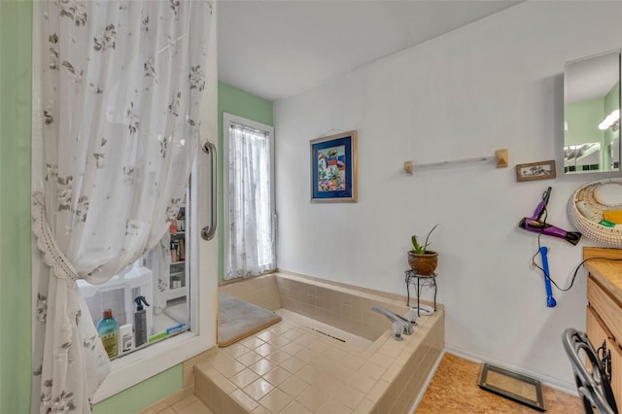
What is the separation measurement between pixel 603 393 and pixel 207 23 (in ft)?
5.74

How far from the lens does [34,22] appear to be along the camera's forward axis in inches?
27.9

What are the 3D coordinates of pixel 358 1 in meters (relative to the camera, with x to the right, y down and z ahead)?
(0.27, -1.17, 1.45)

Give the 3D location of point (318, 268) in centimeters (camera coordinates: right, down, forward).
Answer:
(7, 59, 243)

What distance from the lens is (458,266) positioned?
1656mm

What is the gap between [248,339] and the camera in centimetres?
140

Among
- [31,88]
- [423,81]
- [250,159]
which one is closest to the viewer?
[31,88]

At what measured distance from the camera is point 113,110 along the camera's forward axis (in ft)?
2.75

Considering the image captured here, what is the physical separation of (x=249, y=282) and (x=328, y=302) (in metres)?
0.78

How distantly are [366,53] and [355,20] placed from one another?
374 millimetres

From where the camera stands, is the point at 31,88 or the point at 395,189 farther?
the point at 395,189

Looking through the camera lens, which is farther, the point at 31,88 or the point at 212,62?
the point at 212,62

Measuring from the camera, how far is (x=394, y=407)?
3.49 feet

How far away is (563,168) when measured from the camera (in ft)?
4.37

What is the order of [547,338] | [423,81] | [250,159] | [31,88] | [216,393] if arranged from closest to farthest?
[31,88] → [216,393] → [547,338] → [423,81] → [250,159]

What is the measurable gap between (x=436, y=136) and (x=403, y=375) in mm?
1439

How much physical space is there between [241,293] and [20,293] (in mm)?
1743

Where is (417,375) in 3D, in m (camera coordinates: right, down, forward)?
(0.55, 0.87, 1.31)

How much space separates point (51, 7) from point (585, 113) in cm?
216

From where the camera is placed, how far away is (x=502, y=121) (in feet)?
4.94

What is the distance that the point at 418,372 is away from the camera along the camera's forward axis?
52.2 inches

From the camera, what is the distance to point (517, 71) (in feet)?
4.79

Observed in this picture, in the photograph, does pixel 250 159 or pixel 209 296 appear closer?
pixel 209 296
